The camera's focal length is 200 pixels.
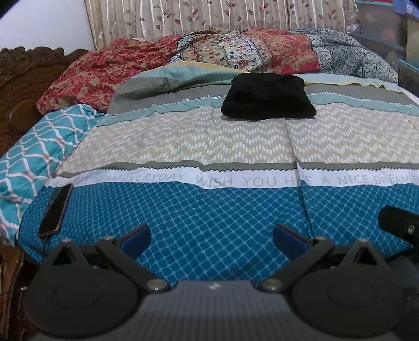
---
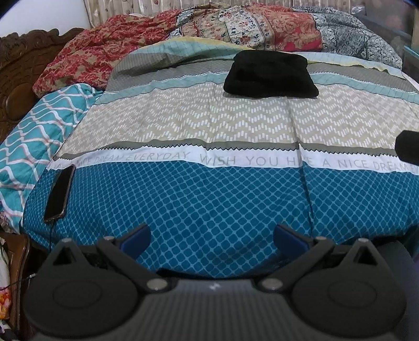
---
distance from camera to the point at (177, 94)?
about 50.9 centimeters

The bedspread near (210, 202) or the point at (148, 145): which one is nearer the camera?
the bedspread near (210, 202)

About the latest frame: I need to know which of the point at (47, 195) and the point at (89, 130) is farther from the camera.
the point at (89, 130)

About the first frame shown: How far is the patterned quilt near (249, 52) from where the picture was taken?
about 64.1 centimeters

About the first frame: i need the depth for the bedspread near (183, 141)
about 41.0 centimeters

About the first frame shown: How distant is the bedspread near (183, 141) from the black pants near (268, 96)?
about 22.2 centimeters

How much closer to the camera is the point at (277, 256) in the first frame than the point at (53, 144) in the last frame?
24.9 centimeters

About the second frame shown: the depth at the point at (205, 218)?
about 25.4 centimeters

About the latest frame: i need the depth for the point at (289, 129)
about 35.3 centimeters

